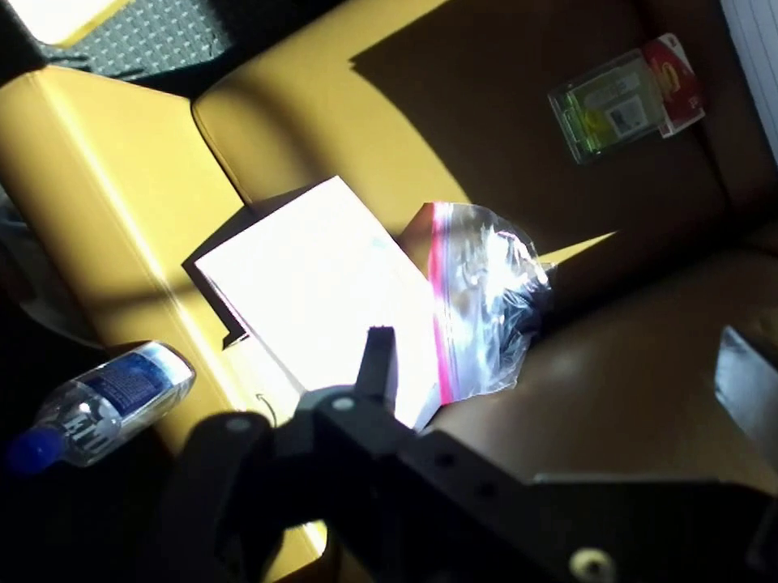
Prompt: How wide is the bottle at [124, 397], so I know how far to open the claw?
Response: 6.7 centimeters, roughly.

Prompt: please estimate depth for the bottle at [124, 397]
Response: Close to 49.4 centimeters.

